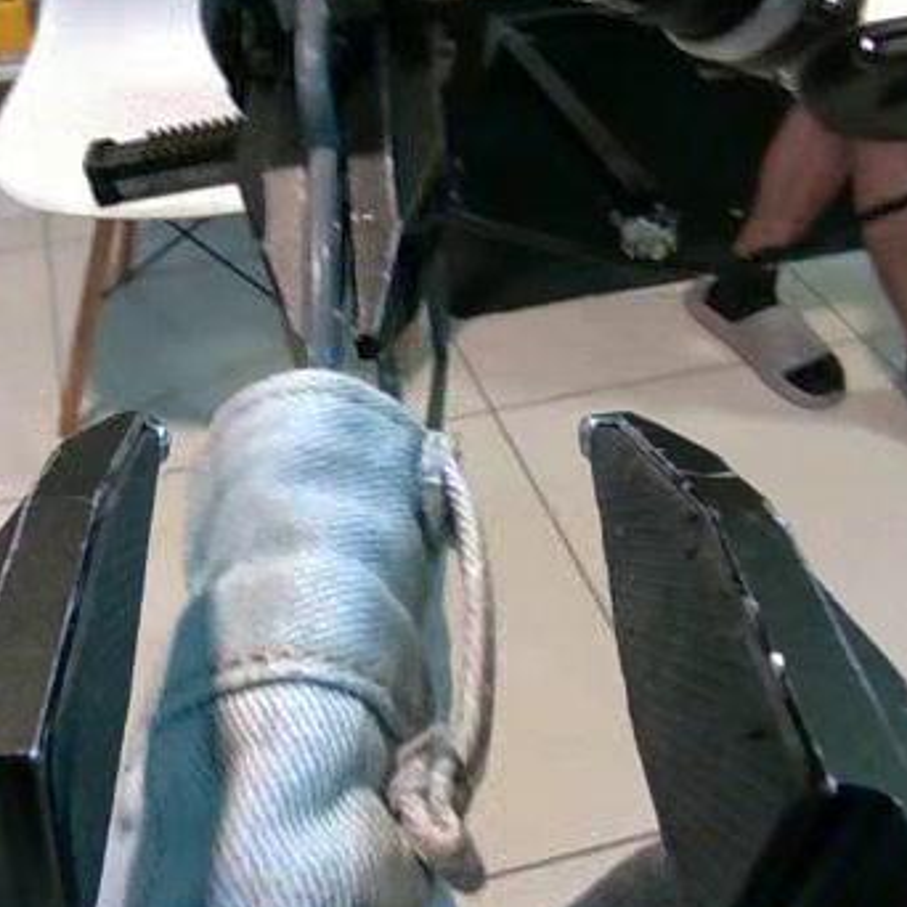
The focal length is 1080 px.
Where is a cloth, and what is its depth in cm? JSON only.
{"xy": [298, 677], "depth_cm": 10.0}
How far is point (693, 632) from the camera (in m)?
0.083
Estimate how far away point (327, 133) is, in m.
0.174
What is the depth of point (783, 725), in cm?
6.9
